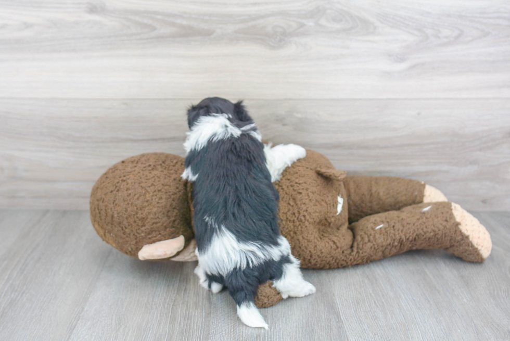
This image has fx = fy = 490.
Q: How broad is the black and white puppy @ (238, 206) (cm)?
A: 10.8 centimetres
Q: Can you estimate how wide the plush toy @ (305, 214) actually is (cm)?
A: 21.2 centimetres
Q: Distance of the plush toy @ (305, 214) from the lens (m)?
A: 0.666 metres
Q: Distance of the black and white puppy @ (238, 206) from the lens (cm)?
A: 60.2 centimetres
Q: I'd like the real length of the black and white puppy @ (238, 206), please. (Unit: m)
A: 0.292 metres
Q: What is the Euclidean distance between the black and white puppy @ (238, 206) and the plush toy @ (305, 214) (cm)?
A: 11.1 centimetres
